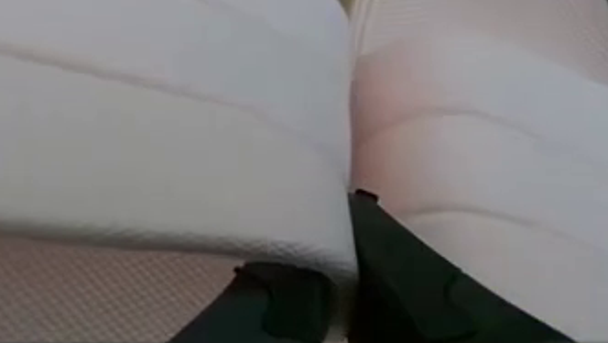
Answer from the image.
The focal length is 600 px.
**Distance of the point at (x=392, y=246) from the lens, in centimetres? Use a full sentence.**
The distance between the lens and the point at (x=392, y=246) is 8.3 centimetres.

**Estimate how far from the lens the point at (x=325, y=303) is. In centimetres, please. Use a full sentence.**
The camera is separated from the point at (x=325, y=303) by 7.1 centimetres.

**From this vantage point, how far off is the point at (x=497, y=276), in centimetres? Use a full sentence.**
From the lens, the point at (x=497, y=276) is about 11.8 centimetres away.

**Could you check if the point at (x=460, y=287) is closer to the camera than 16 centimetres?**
Yep

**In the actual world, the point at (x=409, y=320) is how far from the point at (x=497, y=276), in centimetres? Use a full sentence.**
The distance separating the point at (x=409, y=320) and the point at (x=497, y=276) is roughly 5.9 centimetres.

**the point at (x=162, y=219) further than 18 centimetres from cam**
Nope

